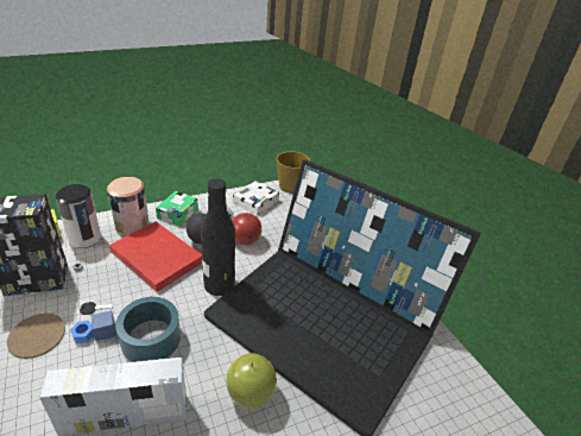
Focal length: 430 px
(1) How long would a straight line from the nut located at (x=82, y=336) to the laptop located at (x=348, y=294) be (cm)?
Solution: 46.9 cm
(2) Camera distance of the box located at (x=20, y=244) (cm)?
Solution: 68.9 cm
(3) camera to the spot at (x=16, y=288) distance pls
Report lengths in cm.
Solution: 74.0 cm
